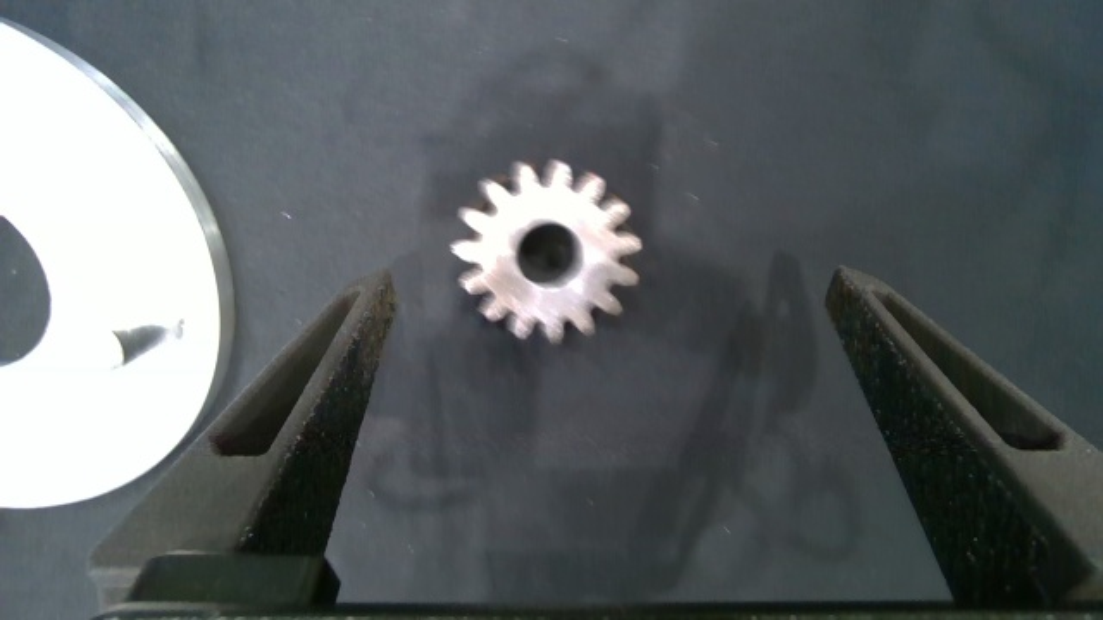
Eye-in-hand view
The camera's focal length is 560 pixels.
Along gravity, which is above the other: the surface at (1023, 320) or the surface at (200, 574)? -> the surface at (200, 574)
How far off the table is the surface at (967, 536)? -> 9 cm
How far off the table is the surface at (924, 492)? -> 7 cm
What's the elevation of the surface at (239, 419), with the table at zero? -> 8 cm
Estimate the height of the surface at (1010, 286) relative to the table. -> 0 cm
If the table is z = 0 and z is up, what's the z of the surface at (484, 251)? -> 2 cm
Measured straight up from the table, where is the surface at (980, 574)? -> 9 cm
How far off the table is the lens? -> 15 cm
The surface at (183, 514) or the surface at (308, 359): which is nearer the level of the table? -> the surface at (308, 359)
